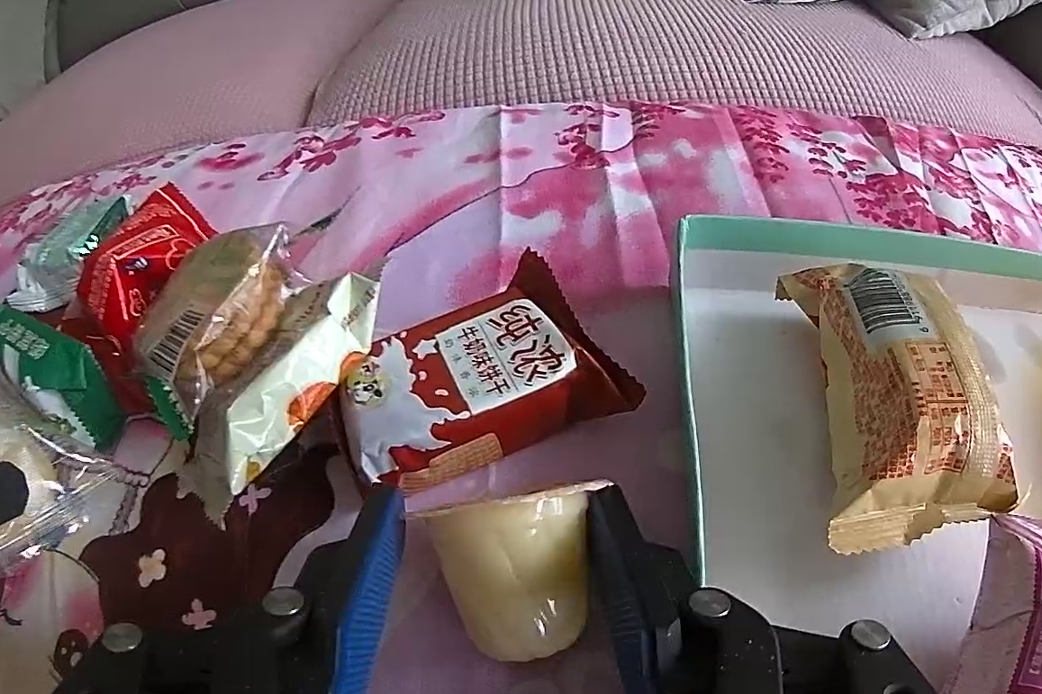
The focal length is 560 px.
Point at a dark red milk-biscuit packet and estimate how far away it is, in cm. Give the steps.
Pixel: (479, 383)
Edges: (356, 461), (582, 329)
Apparent span = √((582 − 356)² + (461 − 329)²) = 262 px
True span ≈ 7.0 cm
Depth = focal length × true span ÷ apparent span = 560 × 7.0 ÷ 262 = 15.0 cm
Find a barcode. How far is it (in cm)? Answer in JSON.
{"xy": [884, 302], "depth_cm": 12.3}
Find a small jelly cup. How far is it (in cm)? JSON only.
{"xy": [525, 572], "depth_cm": 10.9}
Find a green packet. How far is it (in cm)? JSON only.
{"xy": [37, 366], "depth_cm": 14.8}
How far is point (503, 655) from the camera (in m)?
0.11
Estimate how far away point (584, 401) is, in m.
0.15
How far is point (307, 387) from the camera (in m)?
0.14
